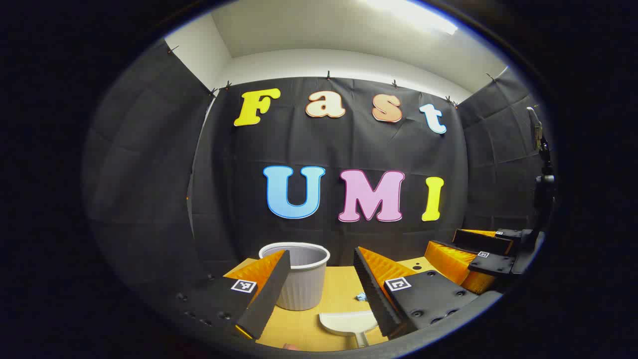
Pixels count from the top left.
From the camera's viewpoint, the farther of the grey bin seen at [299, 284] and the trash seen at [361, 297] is the trash.
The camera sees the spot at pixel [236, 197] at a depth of 82.5cm.
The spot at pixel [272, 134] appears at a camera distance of 86.7cm.
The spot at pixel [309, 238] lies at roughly 80.5cm from the camera.
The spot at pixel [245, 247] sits 79.4cm from the camera.
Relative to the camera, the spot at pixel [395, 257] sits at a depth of 77.4cm.
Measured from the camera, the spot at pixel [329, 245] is 80.1cm away.
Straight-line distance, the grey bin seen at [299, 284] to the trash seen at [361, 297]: 29.4cm.
